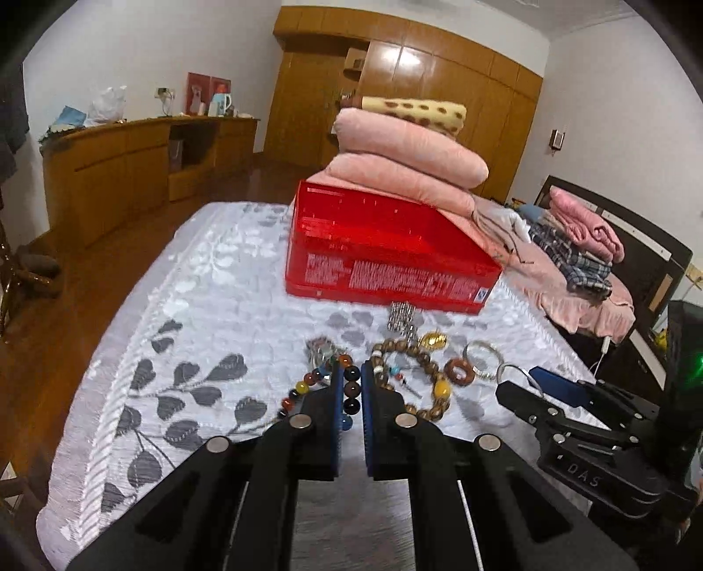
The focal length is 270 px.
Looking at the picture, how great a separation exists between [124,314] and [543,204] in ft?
10.097

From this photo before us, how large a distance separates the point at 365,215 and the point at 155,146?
159.0cm

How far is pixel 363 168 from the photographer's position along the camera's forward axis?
95.4 cm

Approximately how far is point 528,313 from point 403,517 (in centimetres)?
36.4

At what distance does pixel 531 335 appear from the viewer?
0.310 metres

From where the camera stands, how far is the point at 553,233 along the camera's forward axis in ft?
3.338

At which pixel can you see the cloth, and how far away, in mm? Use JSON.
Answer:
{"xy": [198, 316], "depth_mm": 204}

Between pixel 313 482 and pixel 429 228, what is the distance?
44.9cm

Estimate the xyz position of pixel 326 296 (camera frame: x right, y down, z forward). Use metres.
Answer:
(-0.025, -0.003, 0.266)

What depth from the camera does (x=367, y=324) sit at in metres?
0.255

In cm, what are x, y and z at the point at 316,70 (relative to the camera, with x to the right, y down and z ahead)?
(-49.9, -320.2, 273.9)

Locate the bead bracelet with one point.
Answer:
(349, 387)

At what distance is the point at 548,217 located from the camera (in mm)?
1075

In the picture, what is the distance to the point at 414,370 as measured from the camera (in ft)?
0.713

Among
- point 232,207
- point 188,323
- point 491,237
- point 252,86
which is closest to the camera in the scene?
point 188,323

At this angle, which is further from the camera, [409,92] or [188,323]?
[409,92]

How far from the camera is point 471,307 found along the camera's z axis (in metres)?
0.308

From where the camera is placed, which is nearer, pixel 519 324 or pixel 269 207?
pixel 519 324

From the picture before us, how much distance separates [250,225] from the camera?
1.225 feet
